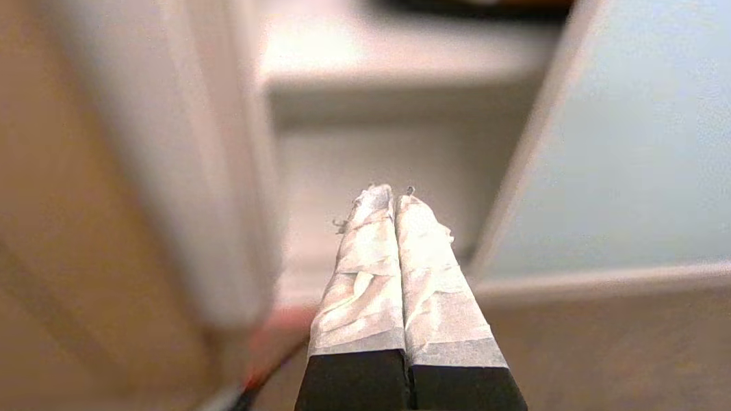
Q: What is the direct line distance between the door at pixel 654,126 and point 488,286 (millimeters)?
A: roughly 433 millimeters
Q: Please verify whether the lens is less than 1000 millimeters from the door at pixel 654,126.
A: Yep
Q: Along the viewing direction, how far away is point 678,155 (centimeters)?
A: Somewhere near 72.5 centimeters.
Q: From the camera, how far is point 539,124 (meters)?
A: I'd say 0.629 meters.
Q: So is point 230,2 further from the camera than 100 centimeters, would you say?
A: Nope
